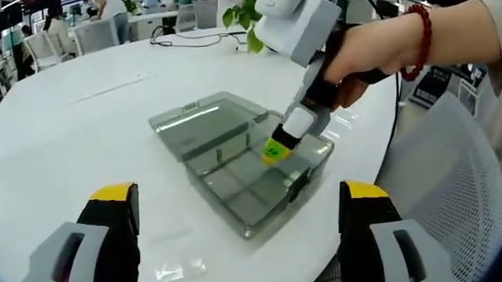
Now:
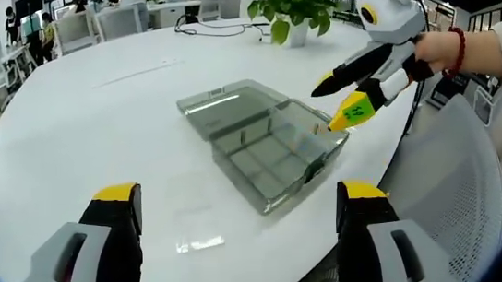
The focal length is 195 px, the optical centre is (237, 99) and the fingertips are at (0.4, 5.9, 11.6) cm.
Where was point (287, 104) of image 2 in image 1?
[266, 116]
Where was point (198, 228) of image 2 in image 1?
[178, 255]
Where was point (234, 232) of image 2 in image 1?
[216, 259]
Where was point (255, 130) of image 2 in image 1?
[232, 147]
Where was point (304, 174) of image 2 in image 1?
[288, 193]
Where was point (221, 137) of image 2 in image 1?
[195, 157]
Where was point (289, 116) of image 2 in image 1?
[268, 129]
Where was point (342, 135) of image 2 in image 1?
[327, 147]
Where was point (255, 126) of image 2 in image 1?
[232, 143]
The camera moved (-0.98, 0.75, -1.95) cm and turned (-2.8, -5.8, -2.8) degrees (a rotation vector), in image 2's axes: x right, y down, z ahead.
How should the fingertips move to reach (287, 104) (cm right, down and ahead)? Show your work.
Same point in image 1: (266, 116)
Lens distortion: small
Without the rotation = (266, 116) rotated by (2.8, 5.8, 2.8) degrees = (286, 109)
Parallax in y = 109 - 104 = 5 px, too small to triangulate
Depth by eye ≈ 31.1 cm
Right of the camera ≈ 8.2 cm
Down from the camera ≈ 0.9 cm
Offset = (right, down, depth) - fingertips = (8.2, 0.9, 31.1) - (0.4, 5.9, 11.6) = (7.8, -5.0, 19.5) cm
Is that point where the fingertips would close? no
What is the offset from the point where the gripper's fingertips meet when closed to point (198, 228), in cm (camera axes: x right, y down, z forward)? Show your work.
Same point in image 1: (178, 255)
Lens distortion: too large to triangulate
Depth by eye ≈ 17.3 cm
Right of the camera ≈ -4.2 cm
Down from the camera ≈ 14.0 cm
Offset = (right, down, depth) - fingertips = (-4.2, 14.0, 17.3) - (0.4, 5.9, 11.6) = (-4.6, 8.1, 5.7) cm
Is that point where the fingertips would close? no
